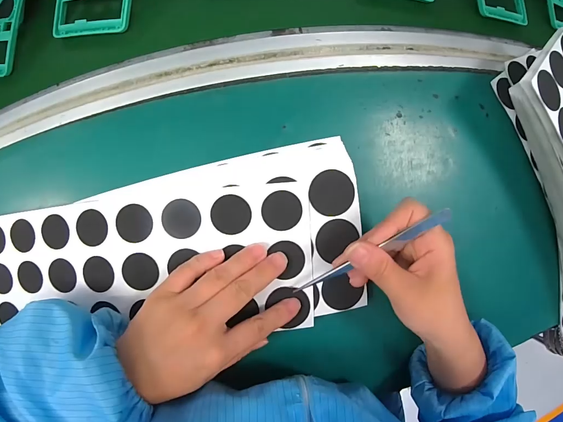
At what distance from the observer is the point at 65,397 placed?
0.159 meters

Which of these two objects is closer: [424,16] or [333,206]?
[333,206]

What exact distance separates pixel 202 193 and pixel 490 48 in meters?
0.335

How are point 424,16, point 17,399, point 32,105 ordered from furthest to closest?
point 424,16
point 32,105
point 17,399

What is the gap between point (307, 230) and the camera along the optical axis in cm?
25.5

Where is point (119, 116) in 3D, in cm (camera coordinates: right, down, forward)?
(-13.2, -8.1, 24.8)

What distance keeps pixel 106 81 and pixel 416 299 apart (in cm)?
29.4

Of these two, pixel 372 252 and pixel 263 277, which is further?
pixel 263 277

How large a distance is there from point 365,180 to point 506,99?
0.188 metres

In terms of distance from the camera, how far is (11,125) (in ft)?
0.779

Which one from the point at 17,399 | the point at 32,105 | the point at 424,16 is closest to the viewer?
the point at 17,399

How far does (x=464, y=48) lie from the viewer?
0.910 ft

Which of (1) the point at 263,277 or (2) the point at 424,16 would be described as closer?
(1) the point at 263,277

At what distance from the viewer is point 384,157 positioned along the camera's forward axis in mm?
269

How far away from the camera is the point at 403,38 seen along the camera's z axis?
27.2cm

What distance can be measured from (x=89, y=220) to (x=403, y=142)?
0.264 meters

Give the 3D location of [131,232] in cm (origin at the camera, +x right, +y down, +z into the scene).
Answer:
(-11.4, 1.5, 23.8)

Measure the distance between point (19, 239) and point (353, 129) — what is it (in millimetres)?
302

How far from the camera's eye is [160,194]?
24.1cm

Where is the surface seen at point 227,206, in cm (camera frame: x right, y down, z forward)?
(-3.9, -0.3, 24.5)

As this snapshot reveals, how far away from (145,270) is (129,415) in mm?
112

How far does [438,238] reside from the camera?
20.6 centimetres

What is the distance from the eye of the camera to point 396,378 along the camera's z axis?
0.298 m
